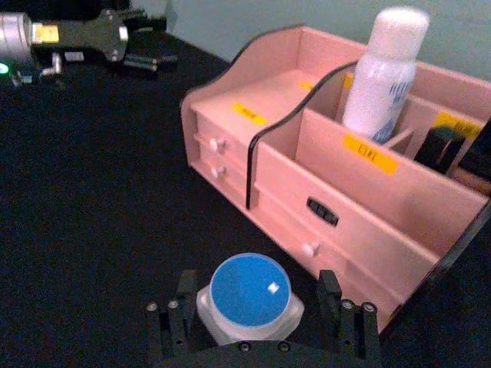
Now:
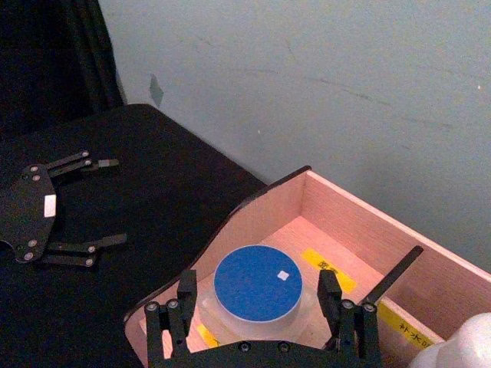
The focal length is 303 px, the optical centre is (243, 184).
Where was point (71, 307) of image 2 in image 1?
[123, 140]
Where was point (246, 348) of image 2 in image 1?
on the gripper
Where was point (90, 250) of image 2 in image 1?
[153, 62]
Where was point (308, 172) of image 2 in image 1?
[303, 29]
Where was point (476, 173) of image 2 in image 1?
hidden
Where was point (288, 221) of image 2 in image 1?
[287, 71]
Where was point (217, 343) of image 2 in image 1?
[241, 115]
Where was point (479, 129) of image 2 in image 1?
out of view
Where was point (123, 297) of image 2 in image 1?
[162, 136]
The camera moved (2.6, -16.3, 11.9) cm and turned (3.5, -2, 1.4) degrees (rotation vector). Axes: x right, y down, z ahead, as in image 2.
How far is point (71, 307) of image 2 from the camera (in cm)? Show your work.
Same point in image 1: (123, 140)
Lens distortion: small
Without the rotation = (123, 140) rotated by (-3.5, 2, -1.4) degrees = (135, 162)
Parallax in y = 162 - 307 = -145 px
Pixels from centre = 162 - 184 = -22 px
Depth = (focal length · move down - pixels from centre · move ahead) / parallax = (303 · (-16.3) - (-22) · 11.9) / (-145) = (-4938.9 - (-261.8)) / (-145) = -4677.1 / (-145) = 32.3 cm
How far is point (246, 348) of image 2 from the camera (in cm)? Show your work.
Same point in image 1: it moves with the camera, so can't triangulate
Depth by eye ≈ 10.3 cm
